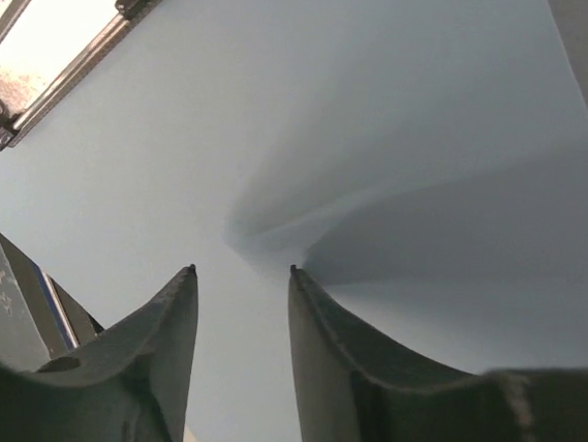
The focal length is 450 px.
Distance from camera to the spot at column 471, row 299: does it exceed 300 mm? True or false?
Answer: False.
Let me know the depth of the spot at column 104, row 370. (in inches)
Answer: 2.6 in.
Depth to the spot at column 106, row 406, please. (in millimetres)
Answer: 50 mm.
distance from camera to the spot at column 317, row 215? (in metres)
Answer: 0.155 m.
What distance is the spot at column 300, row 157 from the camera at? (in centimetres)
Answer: 15.0 cm.
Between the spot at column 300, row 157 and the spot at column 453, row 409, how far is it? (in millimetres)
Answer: 115 mm.
